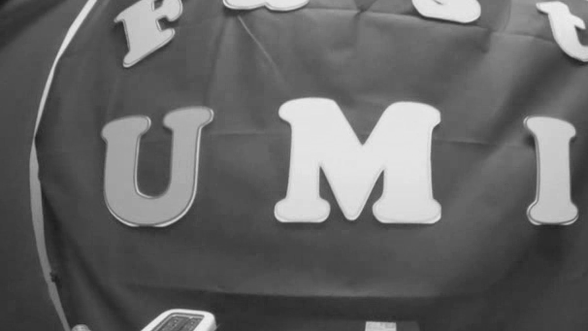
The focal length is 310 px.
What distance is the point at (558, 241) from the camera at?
The point at (558, 241) sits about 52.7 centimeters away.

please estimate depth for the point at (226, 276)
Roughly 64.1 centimeters.

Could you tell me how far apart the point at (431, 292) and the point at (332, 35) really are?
About 72.6 centimeters apart.

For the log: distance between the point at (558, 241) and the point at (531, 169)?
I'd say 21.8 centimeters.

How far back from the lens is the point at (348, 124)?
The depth is 67.4 centimeters.

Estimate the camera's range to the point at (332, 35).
Estimated at 70.5 centimeters.

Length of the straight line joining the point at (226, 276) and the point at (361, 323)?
roughly 33.3 centimeters

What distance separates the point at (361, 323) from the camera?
That's 43.5 centimeters.

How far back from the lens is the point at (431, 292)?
Depth: 56.2 centimeters.

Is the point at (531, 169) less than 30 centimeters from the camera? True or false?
false

